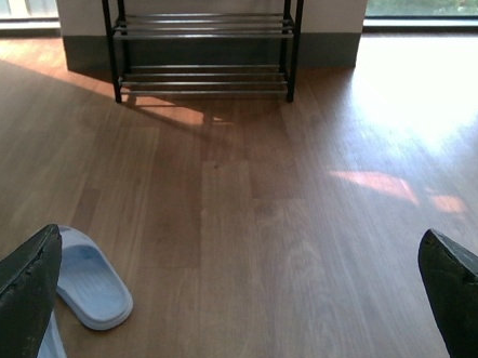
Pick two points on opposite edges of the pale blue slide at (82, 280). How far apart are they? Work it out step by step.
Real size ≈ 8.6 cm
Edge pixels: (62, 296), (108, 261)
Apparent size = sqrt((108 - 62)^2 + (296 - 261)^2) = 58 px
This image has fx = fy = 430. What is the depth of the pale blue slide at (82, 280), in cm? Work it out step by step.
Distance = focal length * real size / apparent size = 430 * 8.6 / 58 = 63.8 cm
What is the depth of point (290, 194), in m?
0.883
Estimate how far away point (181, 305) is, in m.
0.667
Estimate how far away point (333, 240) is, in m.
0.773
